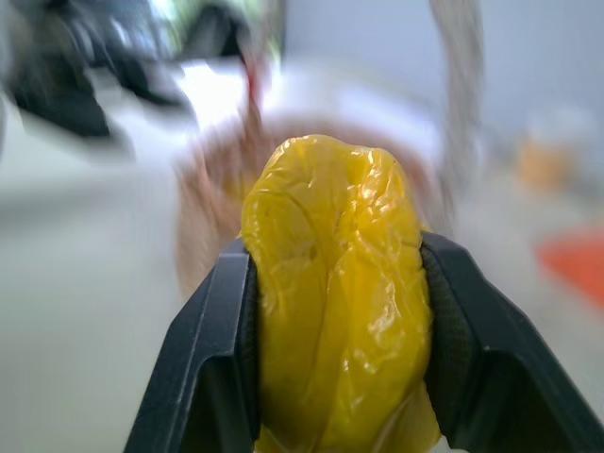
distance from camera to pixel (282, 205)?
0.082m
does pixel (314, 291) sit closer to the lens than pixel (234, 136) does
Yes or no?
yes
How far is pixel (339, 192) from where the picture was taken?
0.093m
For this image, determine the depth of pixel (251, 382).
0.060m
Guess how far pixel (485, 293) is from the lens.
0.062m
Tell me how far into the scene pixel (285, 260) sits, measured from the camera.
0.071m
